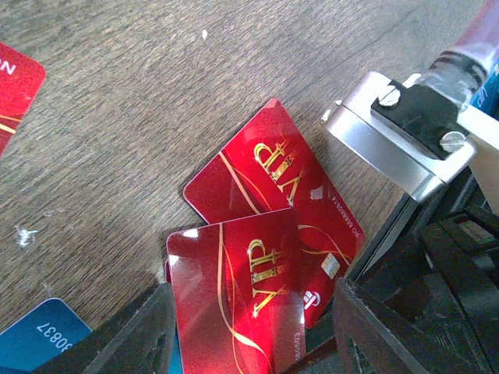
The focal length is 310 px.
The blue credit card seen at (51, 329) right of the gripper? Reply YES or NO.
NO

